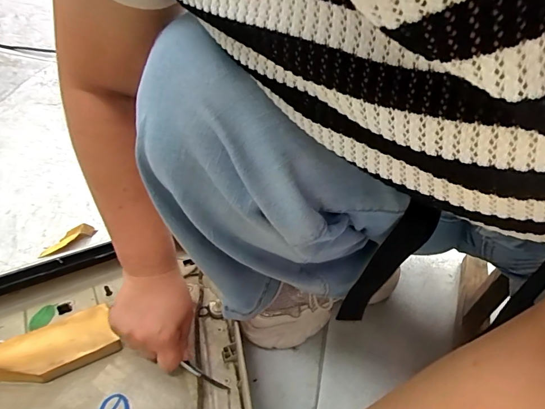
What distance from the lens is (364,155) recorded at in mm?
177

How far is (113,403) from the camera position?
15.33 inches

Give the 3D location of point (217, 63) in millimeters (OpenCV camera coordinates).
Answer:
(-30, -77, 205)

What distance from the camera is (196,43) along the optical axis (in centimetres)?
20.5

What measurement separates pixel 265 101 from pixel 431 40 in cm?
11.3

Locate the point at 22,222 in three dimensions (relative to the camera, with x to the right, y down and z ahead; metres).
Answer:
(-0.422, 0.030, 0.632)

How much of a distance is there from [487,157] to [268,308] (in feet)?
1.29

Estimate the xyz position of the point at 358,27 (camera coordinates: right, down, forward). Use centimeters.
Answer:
(3.3, -6.9, 14.5)

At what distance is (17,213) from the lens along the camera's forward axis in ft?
2.11

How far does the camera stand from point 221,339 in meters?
0.47

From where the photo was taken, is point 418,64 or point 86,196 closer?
point 418,64

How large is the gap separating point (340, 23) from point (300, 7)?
0.059 ft

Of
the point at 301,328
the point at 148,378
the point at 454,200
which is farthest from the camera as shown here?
the point at 301,328

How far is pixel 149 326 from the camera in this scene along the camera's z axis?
391 millimetres

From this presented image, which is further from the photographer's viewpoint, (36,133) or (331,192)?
(36,133)

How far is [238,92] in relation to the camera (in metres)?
0.21

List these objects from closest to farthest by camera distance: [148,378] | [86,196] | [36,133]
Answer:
1. [148,378]
2. [86,196]
3. [36,133]

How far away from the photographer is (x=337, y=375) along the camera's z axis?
514 mm

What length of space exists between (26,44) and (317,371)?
1.04 m

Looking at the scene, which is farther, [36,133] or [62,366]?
[36,133]

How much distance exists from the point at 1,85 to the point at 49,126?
242 mm

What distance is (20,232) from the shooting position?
615 mm

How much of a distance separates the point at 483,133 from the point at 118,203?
0.33 metres
